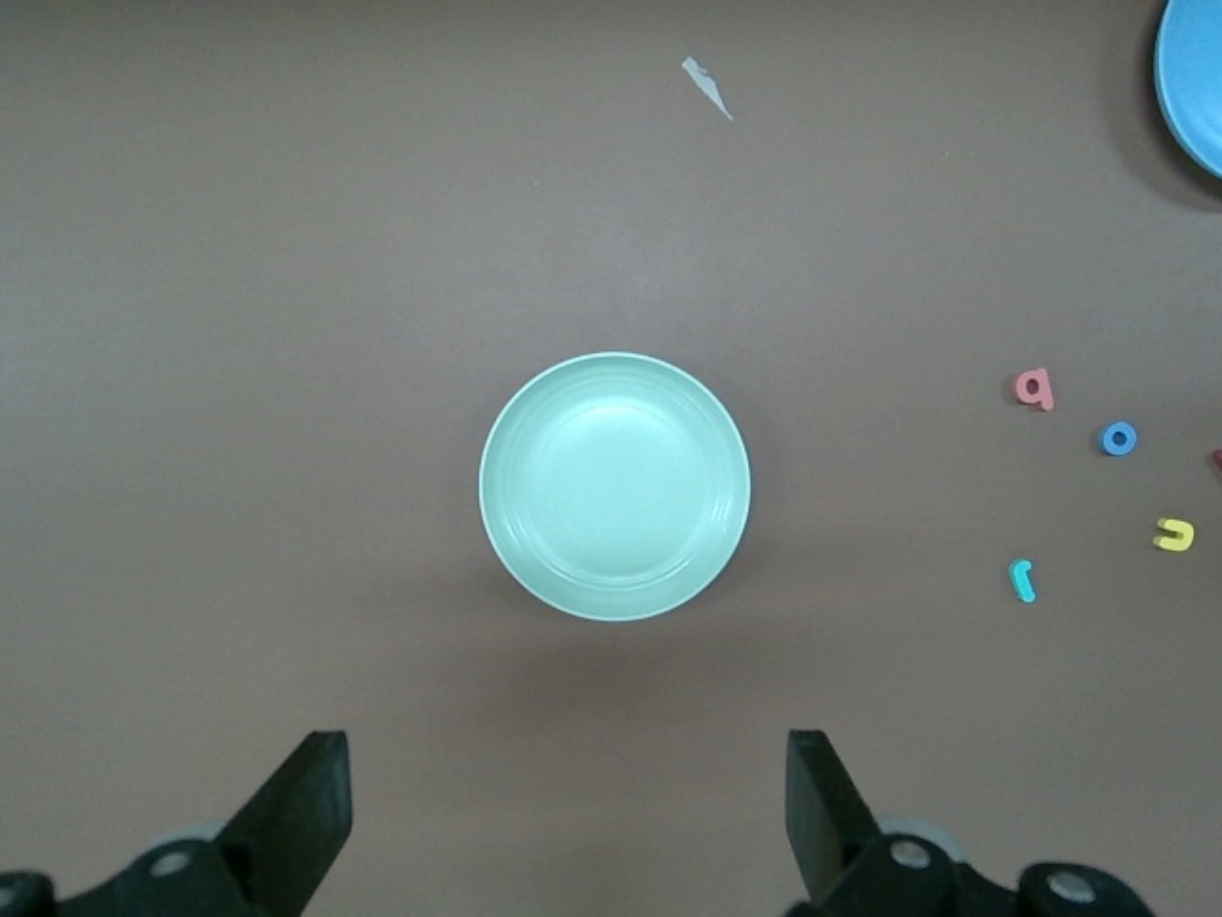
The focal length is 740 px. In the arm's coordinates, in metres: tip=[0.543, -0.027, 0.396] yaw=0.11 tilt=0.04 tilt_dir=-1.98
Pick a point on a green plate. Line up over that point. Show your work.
Green plate: pixel (613, 469)
Where the gripper would land: (614, 484)
Error right in the picture ~ -0.001 m
Error up in the picture ~ 0.012 m
Picture right, in the arm's axes = (cos(yaw), sin(yaw)) = (cos(0.11), sin(0.11)) = (0.994, 0.110)
Picture up, in the arm's axes = (-sin(yaw), cos(yaw)) = (-0.110, 0.994)
Move = error right * picture right + error up * picture up = -0.001 * (0.994, 0.110) + 0.012 * (-0.110, 0.994) = (-0.002, 0.012) m
Goal = tip + move = (0.543, -0.027) + (-0.002, 0.012) = (0.541, -0.015) m
Length of the move = sqrt((-0.002)**2 + 0.012**2) = 0.012 m
Lined up before the move (within 0.02 m)? 0.012 < 0.02, so yes
